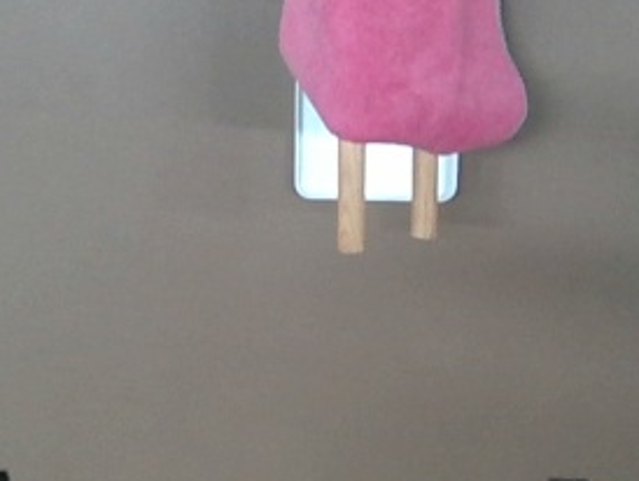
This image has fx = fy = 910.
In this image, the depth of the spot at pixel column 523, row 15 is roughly 56.9 cm.
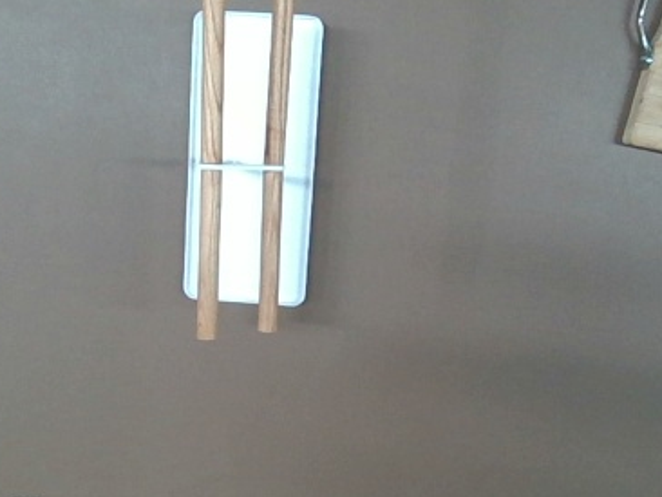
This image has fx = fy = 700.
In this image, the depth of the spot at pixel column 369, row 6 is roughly 58.4 cm.
